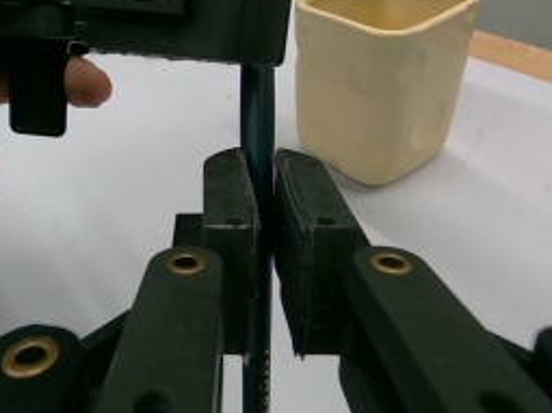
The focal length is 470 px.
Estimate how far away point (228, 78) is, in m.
0.439
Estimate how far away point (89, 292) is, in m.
0.263
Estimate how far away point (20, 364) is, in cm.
5.4
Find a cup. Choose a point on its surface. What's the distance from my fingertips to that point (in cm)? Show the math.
Where the fingertips would meet: pixel (255, 186), depth ≈ 11.2 cm
Cup: pixel (353, 65), depth ≈ 25.6 cm
Ahead = object depth - fingertip depth = 25.6 - 11.2 = 14.4 cm
Right of the fingertips ≈ 6.5 cm
Down from the fingertips ≈ -5.7 cm
Straight-line distance = sqrt(ahead^2 + right^2 + down^2) = sqrt(14.4^2 + 6.5^2 + (-5.7)^2) = 16.8 cm
